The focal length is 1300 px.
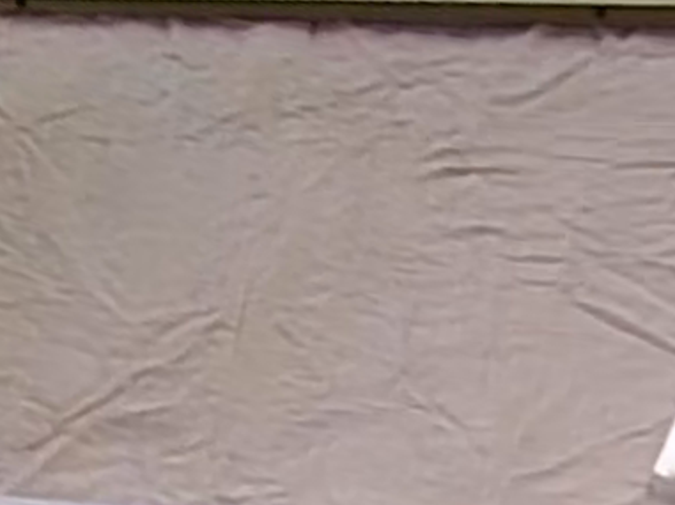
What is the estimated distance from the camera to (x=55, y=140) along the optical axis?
654 millimetres

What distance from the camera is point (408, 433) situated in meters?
0.497

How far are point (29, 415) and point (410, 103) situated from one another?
0.249 m

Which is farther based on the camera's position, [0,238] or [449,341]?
[0,238]

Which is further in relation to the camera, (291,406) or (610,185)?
(610,185)

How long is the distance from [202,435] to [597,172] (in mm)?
223

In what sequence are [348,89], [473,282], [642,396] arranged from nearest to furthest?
[642,396] < [473,282] < [348,89]

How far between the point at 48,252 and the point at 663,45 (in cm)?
32.7

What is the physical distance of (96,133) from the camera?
2.149 ft

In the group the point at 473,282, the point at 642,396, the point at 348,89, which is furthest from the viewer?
the point at 348,89

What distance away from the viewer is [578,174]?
1.959ft

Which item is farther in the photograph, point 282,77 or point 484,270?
point 282,77

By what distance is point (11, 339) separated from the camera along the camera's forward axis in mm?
554

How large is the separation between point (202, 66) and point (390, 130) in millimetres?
117

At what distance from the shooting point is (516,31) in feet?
2.279

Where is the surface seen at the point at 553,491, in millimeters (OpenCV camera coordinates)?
(79, 87, 469)

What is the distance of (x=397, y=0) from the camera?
0.727 m

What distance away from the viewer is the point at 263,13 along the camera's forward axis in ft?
2.390

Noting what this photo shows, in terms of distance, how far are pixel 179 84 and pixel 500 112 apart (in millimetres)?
168

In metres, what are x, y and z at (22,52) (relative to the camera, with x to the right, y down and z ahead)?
(-0.169, -0.107, 0.713)

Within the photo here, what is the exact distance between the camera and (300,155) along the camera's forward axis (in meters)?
0.630

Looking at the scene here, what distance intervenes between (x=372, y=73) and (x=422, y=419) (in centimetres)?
23.4

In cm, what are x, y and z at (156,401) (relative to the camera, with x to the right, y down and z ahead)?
(-7.1, 5.9, 52.0)
